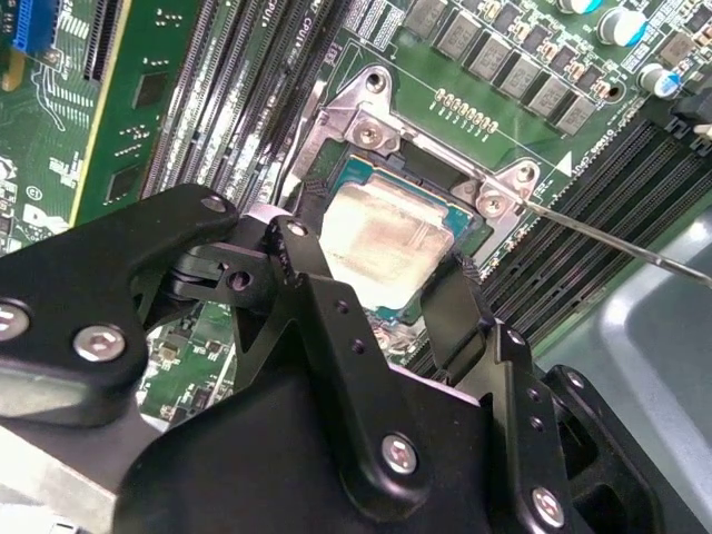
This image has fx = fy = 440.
**Question:** What's the distance between the thin metal lever at [623, 244] and the point at [405, 125]?
**Answer:** 66 millimeters.

**Question:** Depth check: is the thin metal lever at [623, 244] in front of the point at [630, 157] from the camera's point of view? (yes/no)
**Answer:** Yes.

**Question:** For this image, determine the depth of the point at [566, 125].
**Answer:** 126 millimeters.

**Question:** From this vantage point, how far off is the point at [285, 236]?
**Answer:** 110 millimeters.

**Question:** Between the point at [181, 288] and the point at [630, 157], how far is it?
**Answer:** 135 millimeters.

